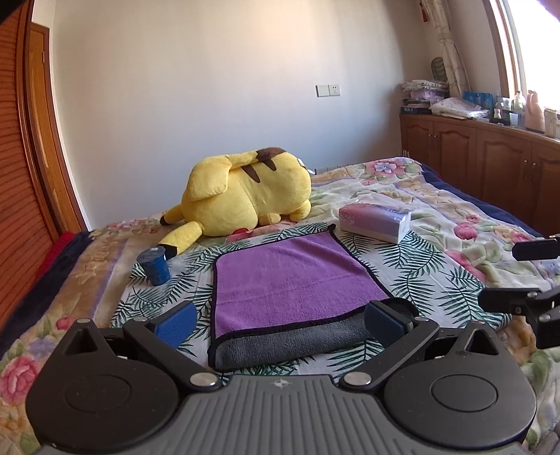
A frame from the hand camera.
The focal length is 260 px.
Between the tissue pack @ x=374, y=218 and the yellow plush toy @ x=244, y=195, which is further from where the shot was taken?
The yellow plush toy.

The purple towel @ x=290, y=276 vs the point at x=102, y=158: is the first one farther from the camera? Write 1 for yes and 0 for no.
0

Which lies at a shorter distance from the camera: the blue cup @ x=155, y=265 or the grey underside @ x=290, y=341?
The grey underside.

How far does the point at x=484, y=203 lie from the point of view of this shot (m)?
0.692 m.

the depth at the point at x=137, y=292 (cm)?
49.4 cm.

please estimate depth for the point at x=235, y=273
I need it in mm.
515 mm.

